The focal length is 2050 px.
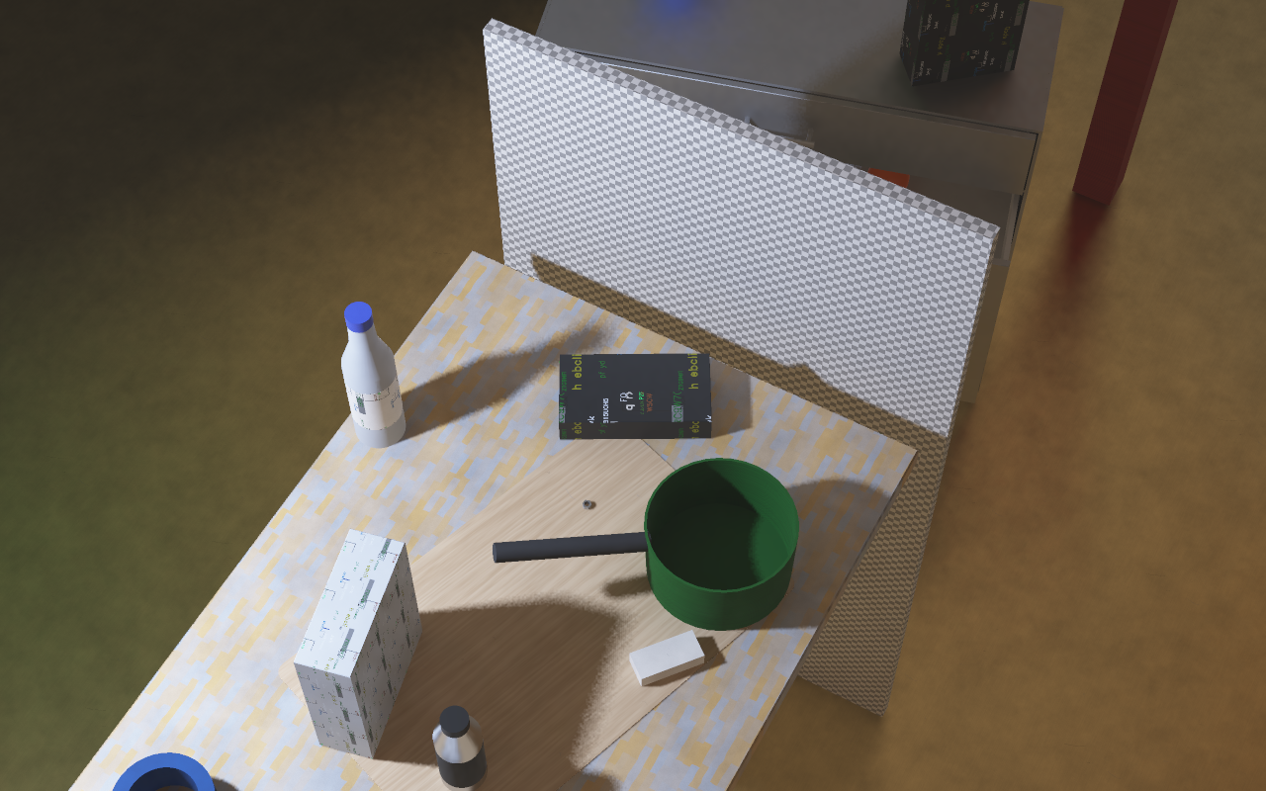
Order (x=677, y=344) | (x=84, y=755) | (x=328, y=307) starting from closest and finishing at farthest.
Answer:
(x=677, y=344) < (x=84, y=755) < (x=328, y=307)

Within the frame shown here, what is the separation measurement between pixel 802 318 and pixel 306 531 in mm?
642

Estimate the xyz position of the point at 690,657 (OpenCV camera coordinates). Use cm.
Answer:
(6.3, 28.6, 224.0)

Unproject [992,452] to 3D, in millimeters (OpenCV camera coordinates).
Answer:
(606, 96, 3455)

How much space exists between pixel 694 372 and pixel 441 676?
0.47 metres

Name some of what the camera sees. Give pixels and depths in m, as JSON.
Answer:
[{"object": "box", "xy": [359, 644], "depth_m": 2.048}]

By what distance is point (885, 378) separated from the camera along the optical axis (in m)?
2.48

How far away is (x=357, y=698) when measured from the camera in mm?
2073

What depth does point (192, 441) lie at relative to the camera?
3.47 metres

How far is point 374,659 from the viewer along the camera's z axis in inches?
82.72

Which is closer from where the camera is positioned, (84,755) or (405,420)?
(405,420)

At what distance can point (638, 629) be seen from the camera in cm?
228.0

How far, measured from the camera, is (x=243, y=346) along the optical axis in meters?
3.58

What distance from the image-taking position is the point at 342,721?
2.13 m

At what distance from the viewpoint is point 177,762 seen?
214.4cm

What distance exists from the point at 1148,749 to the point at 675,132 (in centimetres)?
140.3

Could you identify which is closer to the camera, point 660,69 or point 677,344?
point 677,344

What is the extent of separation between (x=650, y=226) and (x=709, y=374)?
20.3 centimetres
